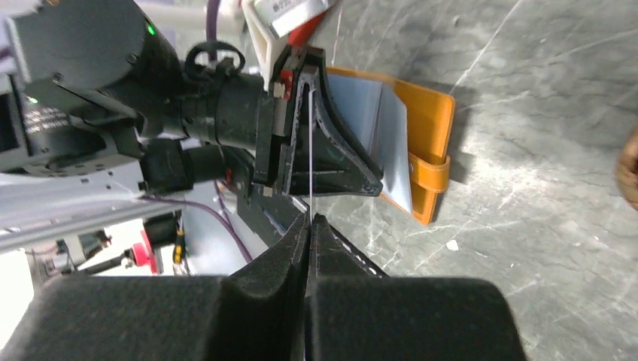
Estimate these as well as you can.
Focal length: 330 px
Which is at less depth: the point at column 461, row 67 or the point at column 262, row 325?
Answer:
the point at column 262, row 325
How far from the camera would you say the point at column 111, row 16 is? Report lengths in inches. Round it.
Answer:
6 inches
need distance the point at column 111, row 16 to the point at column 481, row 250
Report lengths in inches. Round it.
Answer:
10 inches
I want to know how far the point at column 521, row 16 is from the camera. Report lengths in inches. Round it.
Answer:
7 inches
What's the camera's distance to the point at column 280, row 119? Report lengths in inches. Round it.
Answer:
8 inches
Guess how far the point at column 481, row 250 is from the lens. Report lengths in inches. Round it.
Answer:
9 inches
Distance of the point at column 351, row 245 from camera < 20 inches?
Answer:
yep
